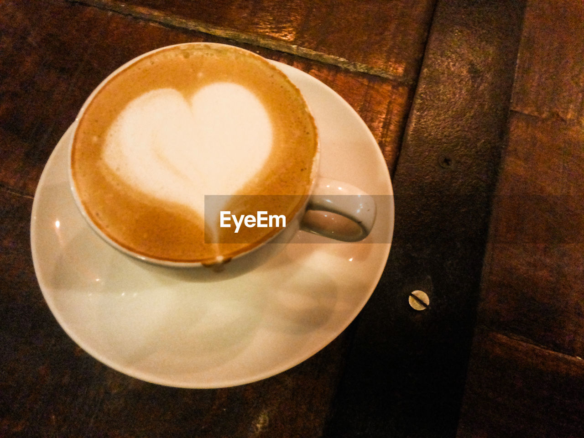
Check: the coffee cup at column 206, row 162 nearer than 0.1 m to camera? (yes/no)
no
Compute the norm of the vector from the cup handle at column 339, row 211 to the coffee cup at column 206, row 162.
0.055 m
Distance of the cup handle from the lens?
0.154 m
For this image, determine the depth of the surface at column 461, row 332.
0.203 m
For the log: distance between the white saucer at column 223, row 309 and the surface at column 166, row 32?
0.176 m
